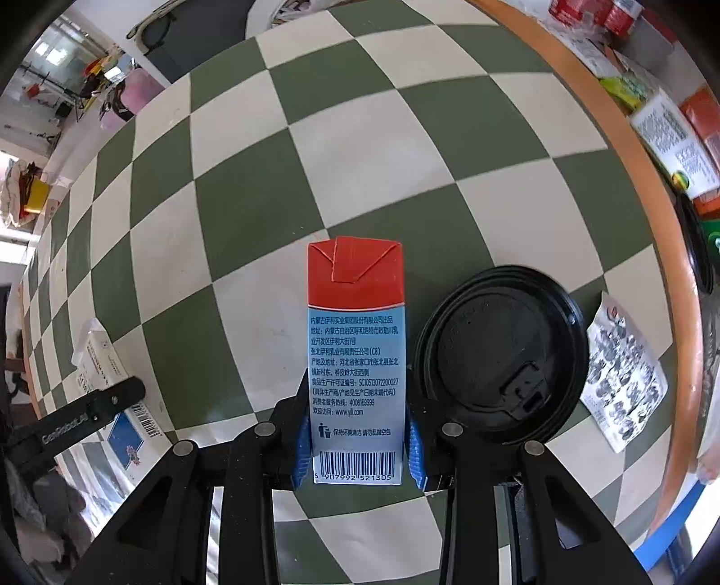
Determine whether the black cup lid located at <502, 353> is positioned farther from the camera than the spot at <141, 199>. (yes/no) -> no
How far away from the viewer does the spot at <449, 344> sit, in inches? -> Looks like 5.5 in.
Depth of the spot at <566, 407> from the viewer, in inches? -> The spot at <566, 407> sits about 4.9 in away.
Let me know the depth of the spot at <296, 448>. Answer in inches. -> 2.7 in from the camera.
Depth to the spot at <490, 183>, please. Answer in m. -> I'd say 0.149 m.
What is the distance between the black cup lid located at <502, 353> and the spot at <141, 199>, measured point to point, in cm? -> Around 30.9 cm.
